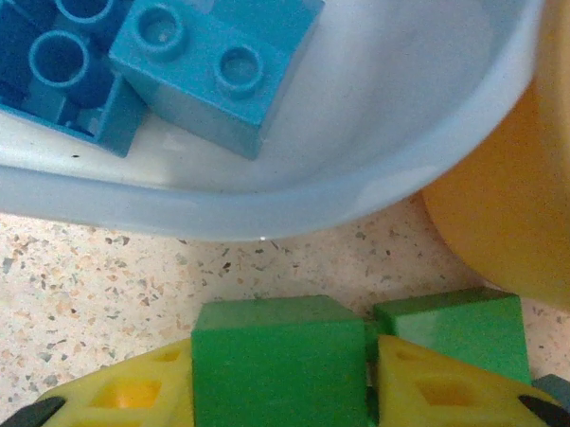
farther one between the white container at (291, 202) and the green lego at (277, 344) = The green lego
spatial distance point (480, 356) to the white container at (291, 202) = 9 cm
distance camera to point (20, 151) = 11 cm
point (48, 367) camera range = 10 cm
